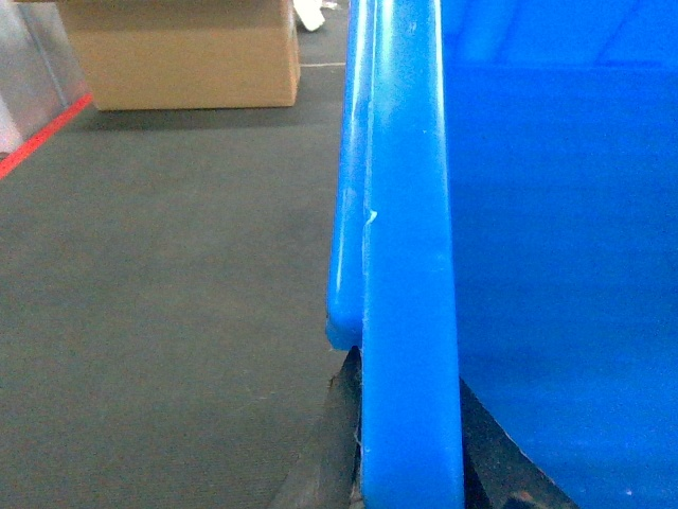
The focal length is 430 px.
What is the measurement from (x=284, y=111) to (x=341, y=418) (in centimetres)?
97.3

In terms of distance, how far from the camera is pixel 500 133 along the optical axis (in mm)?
268

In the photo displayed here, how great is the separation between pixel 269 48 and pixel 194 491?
87.9 centimetres

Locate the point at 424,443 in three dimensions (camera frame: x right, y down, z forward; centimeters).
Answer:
(1.1, 2.6, 6.3)

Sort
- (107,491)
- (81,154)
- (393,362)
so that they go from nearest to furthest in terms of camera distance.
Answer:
(393,362) < (107,491) < (81,154)

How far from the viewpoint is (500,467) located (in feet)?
0.222

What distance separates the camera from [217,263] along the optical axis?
54.9 centimetres

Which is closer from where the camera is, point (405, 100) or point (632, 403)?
point (405, 100)

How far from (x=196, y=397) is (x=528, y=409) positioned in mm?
299

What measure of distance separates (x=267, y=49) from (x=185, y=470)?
2.824ft

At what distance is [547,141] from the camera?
10.50 inches

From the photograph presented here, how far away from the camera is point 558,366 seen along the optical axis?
220 millimetres

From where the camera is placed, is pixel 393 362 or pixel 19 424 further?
pixel 19 424

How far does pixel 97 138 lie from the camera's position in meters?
0.857

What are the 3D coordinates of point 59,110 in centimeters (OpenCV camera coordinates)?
(-74.1, -39.3, 106.9)

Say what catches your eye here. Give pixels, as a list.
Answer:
- cardboard carton (179, 53)

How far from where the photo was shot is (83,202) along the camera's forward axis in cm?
66.8

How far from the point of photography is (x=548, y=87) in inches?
10.95
